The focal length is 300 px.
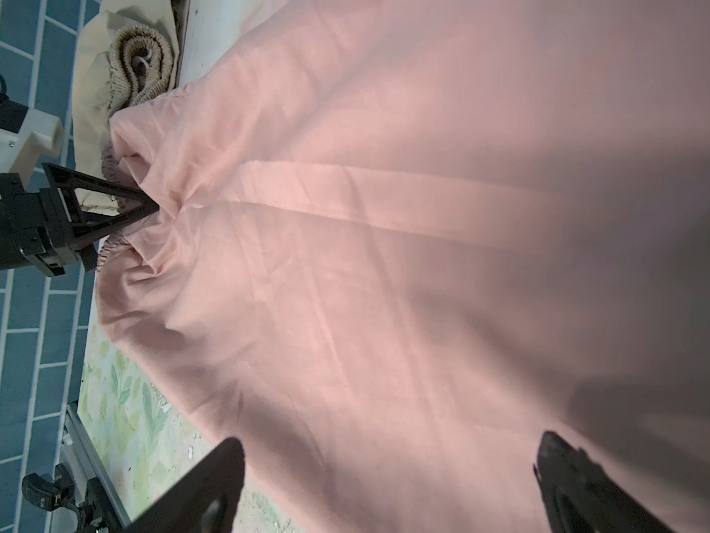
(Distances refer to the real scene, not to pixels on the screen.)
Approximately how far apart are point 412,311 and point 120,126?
35.2 cm

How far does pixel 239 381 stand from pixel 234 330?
3.5 centimetres

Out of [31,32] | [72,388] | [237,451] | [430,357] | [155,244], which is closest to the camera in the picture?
[237,451]

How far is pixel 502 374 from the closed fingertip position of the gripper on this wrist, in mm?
66

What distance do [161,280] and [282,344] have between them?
195 mm

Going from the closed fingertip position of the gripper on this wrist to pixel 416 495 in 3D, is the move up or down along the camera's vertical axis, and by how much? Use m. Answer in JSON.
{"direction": "down", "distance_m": 0.048}

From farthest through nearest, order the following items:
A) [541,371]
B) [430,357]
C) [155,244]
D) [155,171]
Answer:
[155,244]
[155,171]
[430,357]
[541,371]

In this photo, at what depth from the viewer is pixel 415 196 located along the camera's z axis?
151 millimetres

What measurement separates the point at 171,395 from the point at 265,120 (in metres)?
0.217

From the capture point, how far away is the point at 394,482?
14.3 centimetres

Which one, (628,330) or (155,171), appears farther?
(155,171)

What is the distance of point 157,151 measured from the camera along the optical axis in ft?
1.028

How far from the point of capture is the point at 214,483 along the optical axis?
8.0 centimetres

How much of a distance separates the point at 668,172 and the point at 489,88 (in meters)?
0.079

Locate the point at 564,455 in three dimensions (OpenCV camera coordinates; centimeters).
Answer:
(5.6, 4.7, 7.3)

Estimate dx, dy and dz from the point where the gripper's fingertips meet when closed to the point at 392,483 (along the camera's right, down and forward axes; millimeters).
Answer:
(10, 47, 51)

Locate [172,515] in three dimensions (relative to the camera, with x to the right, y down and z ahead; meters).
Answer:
(-0.039, 0.050, 0.067)

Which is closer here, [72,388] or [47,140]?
[47,140]

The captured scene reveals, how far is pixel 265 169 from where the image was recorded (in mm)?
214

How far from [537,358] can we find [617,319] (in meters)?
0.032

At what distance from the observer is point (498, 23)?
0.453 feet

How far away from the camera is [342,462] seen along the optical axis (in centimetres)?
16.3

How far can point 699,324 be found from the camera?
9.0 centimetres

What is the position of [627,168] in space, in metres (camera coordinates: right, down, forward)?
(0.104, -0.035, 0.106)

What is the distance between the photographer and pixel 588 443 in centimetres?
10.6

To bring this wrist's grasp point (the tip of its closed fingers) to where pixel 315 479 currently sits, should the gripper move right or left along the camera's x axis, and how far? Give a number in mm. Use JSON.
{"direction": "left", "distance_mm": 30}

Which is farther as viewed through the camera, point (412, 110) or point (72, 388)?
point (72, 388)
